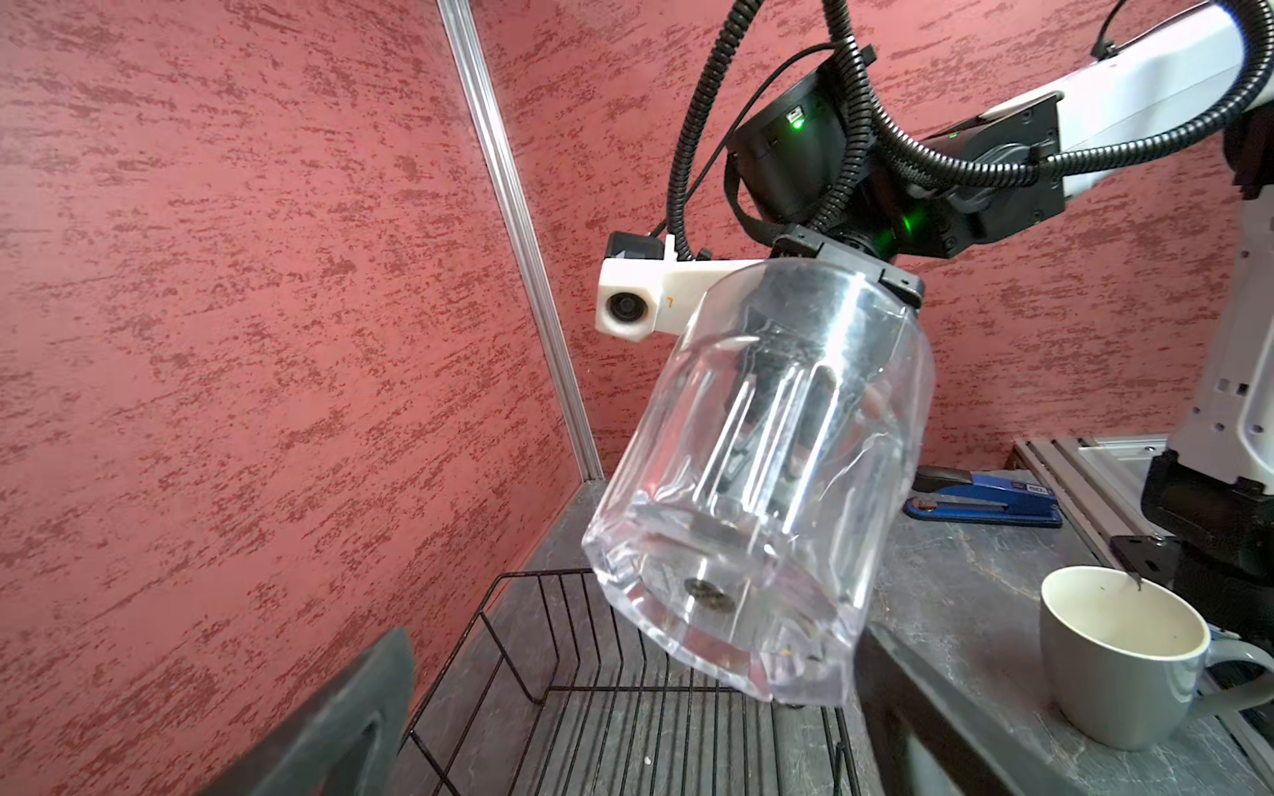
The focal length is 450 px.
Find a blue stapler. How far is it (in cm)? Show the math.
Pixel: (1015, 501)
Edges: (982, 523), (985, 475)
Size in the image = sqrt((985 - 982)^2 + (523 - 475)^2) = 48 px
Physical size ≈ 5.6 cm
Depth = focal length * physical size / size in the image = 450 * 5.6 / 48 = 52.5 cm
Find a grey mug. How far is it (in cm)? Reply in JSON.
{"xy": [1108, 656], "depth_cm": 30.3}
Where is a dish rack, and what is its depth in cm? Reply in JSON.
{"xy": [559, 706], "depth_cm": 47.7}
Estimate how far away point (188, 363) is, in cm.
37.1
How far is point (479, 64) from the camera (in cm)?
72.1
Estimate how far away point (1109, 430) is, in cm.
63.5
